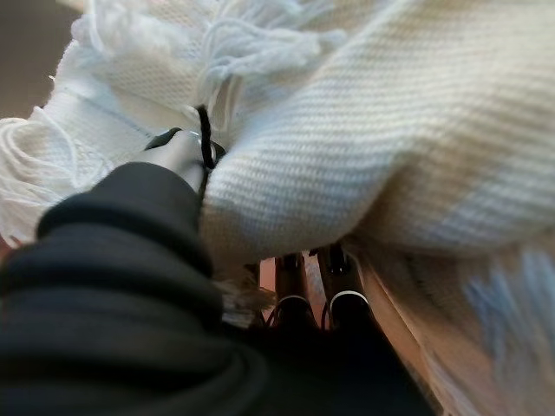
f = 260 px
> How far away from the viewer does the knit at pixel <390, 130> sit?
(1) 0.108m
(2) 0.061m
2
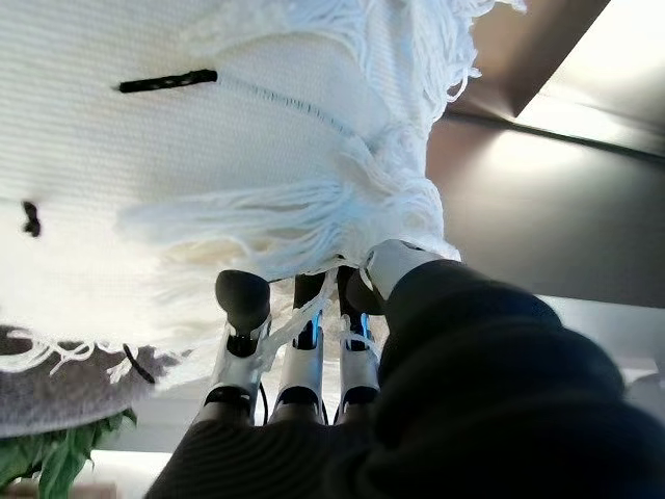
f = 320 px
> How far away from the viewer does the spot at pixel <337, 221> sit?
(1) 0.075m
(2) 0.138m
2
